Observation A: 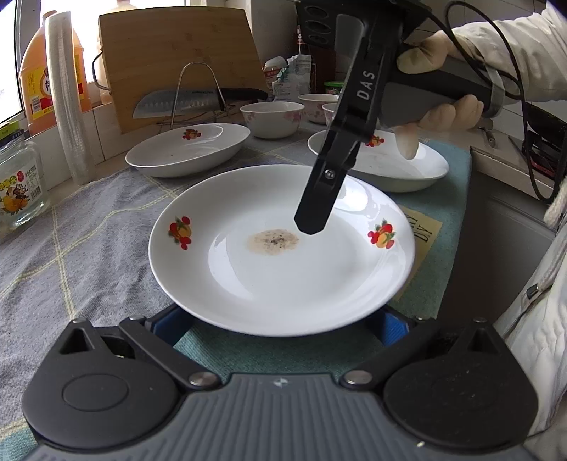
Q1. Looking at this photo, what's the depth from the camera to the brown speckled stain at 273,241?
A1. ~0.201 meters

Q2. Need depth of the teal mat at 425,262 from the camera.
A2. ~0.184 meters

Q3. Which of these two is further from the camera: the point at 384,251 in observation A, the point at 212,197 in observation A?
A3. The point at 212,197 in observation A

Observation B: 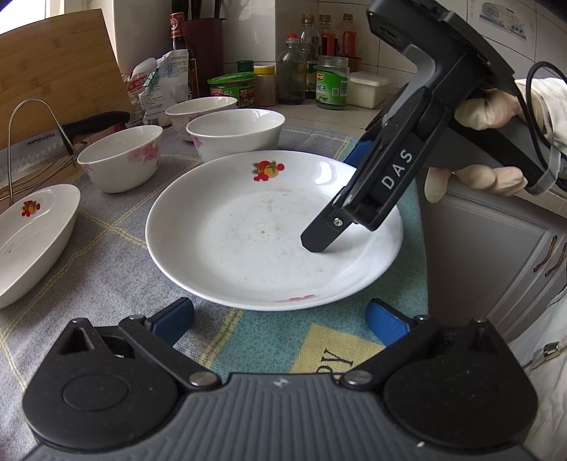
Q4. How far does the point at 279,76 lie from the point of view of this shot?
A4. ~0.529 meters

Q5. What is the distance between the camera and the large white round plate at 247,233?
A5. ~0.200 meters

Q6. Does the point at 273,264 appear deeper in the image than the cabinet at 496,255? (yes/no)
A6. No

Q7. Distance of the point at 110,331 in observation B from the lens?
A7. ~0.083 meters

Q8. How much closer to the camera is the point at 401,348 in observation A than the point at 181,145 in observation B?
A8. 0.290 meters

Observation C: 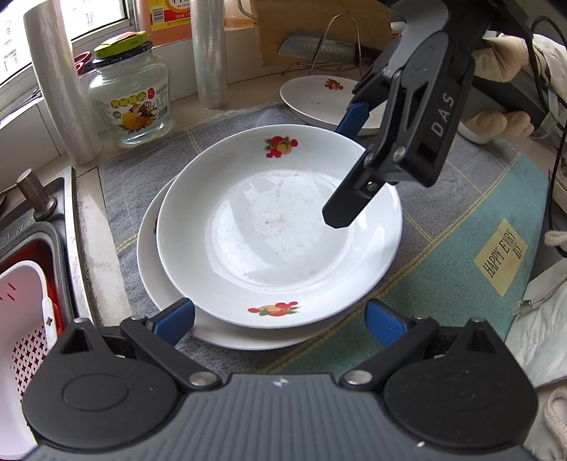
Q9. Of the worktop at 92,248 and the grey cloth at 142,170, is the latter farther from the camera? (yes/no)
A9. Yes

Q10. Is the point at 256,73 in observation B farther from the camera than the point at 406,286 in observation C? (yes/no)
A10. Yes

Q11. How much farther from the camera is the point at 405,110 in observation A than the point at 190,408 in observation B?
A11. 0.119 meters

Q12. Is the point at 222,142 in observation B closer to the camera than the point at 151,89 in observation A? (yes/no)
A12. Yes

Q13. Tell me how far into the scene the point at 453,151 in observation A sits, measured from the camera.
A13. ~0.410 meters

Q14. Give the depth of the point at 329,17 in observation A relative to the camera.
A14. ~0.139 meters

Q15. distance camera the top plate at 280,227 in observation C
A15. ~0.199 meters

